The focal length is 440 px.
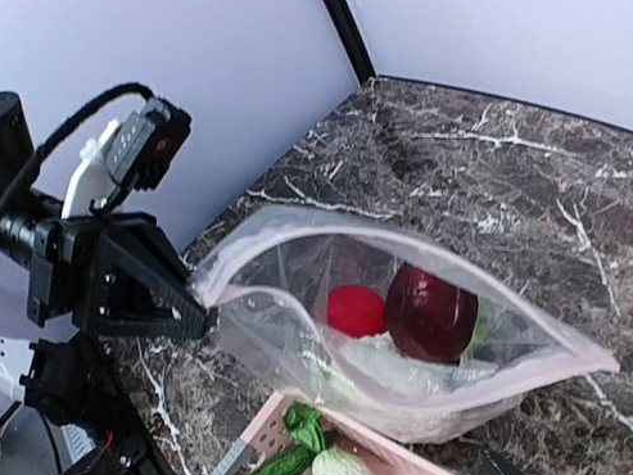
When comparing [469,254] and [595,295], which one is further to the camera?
[469,254]

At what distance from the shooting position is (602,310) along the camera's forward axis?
0.374 m

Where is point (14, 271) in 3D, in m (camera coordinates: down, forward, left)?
(0.049, 0.569, 0.466)

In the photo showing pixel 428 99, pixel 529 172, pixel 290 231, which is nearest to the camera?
pixel 290 231

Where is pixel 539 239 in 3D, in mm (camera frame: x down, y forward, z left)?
(0, 458, -254)

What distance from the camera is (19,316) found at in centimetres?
59.2

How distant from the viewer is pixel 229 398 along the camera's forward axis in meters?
0.477

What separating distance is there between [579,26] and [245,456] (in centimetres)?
64.4

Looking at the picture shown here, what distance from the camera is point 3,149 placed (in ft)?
0.720

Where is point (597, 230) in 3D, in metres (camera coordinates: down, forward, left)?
(-0.011, 0.430, -0.319)

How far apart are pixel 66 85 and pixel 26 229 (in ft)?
1.297

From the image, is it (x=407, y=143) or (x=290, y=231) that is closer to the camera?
(x=290, y=231)

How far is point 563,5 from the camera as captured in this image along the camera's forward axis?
0.473 meters

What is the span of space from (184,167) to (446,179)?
41.4 cm

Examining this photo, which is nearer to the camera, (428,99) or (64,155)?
(64,155)

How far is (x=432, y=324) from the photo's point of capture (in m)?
0.302

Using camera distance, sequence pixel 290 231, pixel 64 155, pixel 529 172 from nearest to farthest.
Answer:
pixel 290 231 → pixel 529 172 → pixel 64 155

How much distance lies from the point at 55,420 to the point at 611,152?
776 millimetres

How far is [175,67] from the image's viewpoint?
63.5 cm

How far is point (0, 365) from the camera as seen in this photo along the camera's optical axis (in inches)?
15.30

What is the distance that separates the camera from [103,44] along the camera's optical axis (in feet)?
1.804

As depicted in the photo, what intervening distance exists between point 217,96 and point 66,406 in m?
0.526

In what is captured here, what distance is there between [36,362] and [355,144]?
0.562 m
